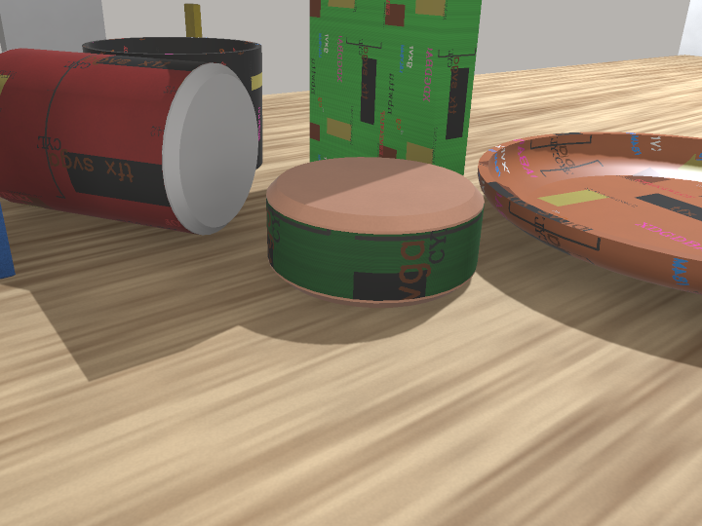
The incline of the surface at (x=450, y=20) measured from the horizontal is 90 deg.
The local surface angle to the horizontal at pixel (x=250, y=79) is 89 deg.
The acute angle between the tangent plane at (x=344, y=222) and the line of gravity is 45 deg.
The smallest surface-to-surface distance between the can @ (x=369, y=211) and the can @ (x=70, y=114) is 1.2 inches.
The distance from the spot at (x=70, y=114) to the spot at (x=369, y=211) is 5.2 inches.
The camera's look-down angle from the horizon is 24 deg.
